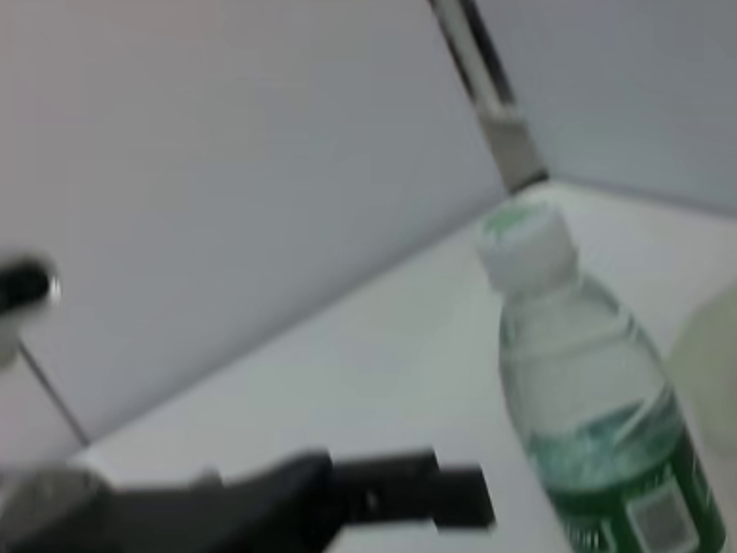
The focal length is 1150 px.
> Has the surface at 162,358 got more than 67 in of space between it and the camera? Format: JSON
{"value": false}
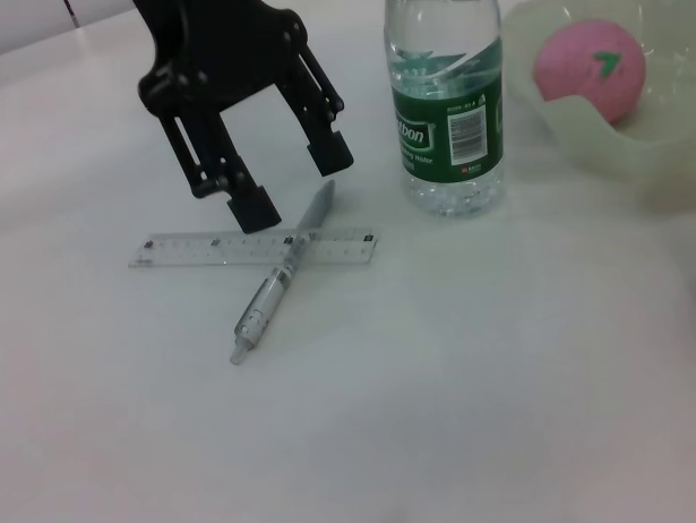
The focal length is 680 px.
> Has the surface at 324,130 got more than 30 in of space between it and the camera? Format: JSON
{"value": false}
